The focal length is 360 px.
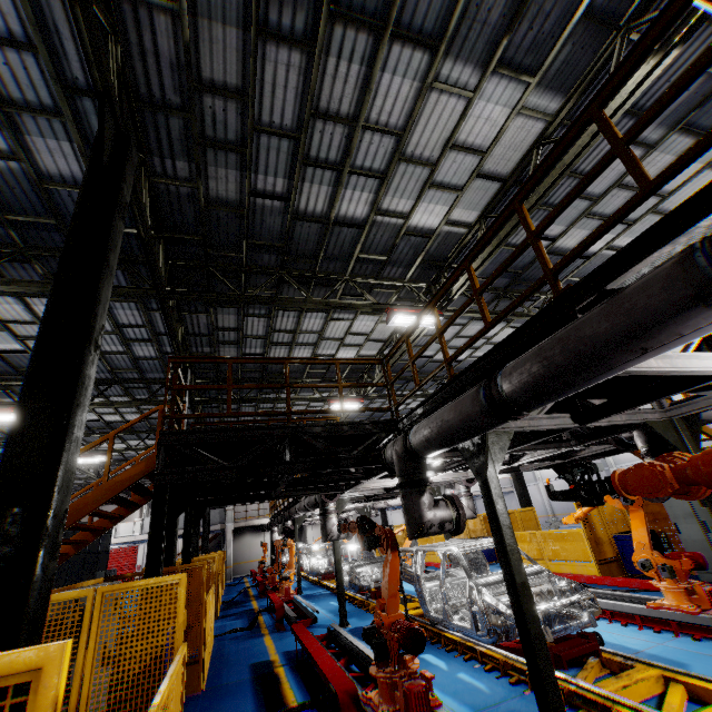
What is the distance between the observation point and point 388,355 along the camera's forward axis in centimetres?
714

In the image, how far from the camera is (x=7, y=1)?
462 cm

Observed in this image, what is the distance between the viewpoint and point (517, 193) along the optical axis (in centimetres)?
389

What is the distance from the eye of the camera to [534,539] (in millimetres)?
13055

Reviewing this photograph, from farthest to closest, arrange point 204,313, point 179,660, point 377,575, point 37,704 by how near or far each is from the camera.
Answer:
point 377,575
point 204,313
point 179,660
point 37,704

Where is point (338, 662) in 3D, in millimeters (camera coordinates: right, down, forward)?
(-317, 5636, 6547)

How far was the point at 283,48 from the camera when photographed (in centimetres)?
545

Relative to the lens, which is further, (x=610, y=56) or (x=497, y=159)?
(x=497, y=159)

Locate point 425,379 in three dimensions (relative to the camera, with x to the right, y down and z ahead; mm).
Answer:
(1124, 387, 5754)

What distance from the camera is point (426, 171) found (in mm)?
7742

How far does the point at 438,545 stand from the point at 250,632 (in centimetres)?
703

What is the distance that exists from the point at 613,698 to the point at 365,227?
29.8 feet

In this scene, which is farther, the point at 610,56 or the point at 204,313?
the point at 204,313

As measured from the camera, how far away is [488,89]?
6391mm

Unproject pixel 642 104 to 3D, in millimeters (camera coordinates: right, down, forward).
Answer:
(5645, -4966, 7016)

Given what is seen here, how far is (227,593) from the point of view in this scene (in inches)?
831

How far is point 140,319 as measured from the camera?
11148mm

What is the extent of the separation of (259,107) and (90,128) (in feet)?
9.54

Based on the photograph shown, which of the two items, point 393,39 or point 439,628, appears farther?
point 439,628

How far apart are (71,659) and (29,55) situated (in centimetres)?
813

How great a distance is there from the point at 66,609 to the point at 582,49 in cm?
1098

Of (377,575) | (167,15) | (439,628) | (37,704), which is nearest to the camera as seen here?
(37,704)

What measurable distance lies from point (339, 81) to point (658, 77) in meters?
5.93
